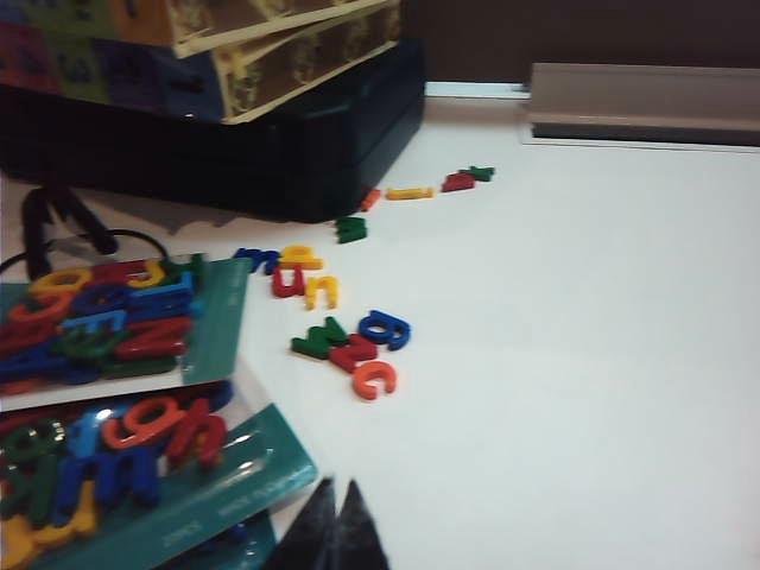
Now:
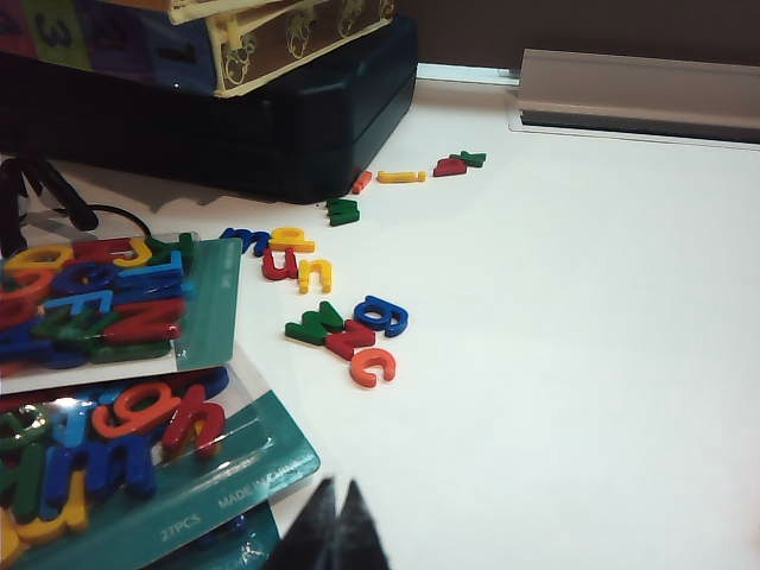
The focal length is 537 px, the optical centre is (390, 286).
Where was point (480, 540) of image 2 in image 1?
[473, 548]
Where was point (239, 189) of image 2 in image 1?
[252, 210]
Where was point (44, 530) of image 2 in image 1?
[55, 535]
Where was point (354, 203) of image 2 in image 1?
[362, 221]
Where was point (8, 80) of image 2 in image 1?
[36, 115]
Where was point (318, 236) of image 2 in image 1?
[327, 254]
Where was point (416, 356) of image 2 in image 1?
[418, 368]
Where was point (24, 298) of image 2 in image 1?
[44, 319]
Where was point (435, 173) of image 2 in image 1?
[443, 189]
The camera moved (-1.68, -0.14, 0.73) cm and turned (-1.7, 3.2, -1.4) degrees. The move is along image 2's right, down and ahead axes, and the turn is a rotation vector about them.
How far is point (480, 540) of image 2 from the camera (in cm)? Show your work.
Match in image 1: (473, 548)
Lens distortion: small
Without the rotation = (473, 548) rotated by (1.7, -3.2, 1.4) degrees = (436, 528)
Parallax in x = 436 - 480 = -44 px
Pixels from centre = 436 - 390 = 46 px
Depth = (focal length * move right - pixels from centre * move ahead) / parallax = (537 * (-1.68) - 46 * 0.73) / (-44) = (-902.16 - 33.58) / (-44) = -935.74 / (-44) = 21.3 cm
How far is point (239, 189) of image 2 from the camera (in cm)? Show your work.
Match in image 1: (252, 210)
Lens distortion: small
Without the rotation = (252, 210) rotated by (1.7, -3.2, 1.4) degrees = (221, 189)
Parallax in x = 221 - 239 = -18 px
Pixels from centre = 221 - 390 = -169 px
Depth = (focal length * move right - pixels from centre * move ahead) / parallax = (537 * (-1.68) - (-169) * 0.73) / (-18) = (-902.16 - (-123.37)) / (-18) = -778.79 / (-18) = 43.3 cm
